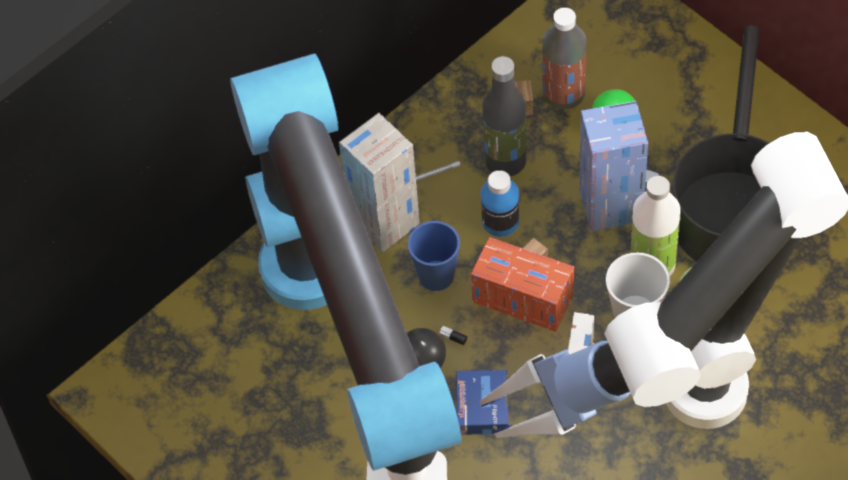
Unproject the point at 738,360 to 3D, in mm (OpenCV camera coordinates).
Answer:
(402, 154, 3102)

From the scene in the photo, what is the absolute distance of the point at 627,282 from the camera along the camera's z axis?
3312mm

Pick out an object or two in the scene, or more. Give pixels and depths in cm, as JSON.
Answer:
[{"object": "plug", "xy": [453, 335], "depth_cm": 330.7}, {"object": "bottle", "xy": [656, 223], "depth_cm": 322.7}]

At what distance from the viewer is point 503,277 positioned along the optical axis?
3.28 m

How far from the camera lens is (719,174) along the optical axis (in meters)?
3.43

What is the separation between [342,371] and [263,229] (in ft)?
0.80

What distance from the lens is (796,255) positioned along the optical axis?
3.36 metres

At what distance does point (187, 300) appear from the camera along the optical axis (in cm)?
337.0

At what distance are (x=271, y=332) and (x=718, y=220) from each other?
0.64 meters

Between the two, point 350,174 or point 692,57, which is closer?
point 350,174

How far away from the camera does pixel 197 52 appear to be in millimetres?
3320

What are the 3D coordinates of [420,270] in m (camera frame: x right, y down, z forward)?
(-0.005, 0.042, 3.311)

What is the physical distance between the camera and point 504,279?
128.91 inches

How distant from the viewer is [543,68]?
345.8 centimetres

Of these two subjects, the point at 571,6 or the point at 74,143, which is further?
the point at 571,6

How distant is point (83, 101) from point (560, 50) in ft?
2.21

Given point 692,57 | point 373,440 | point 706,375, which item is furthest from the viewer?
point 692,57

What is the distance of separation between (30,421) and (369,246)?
955 mm
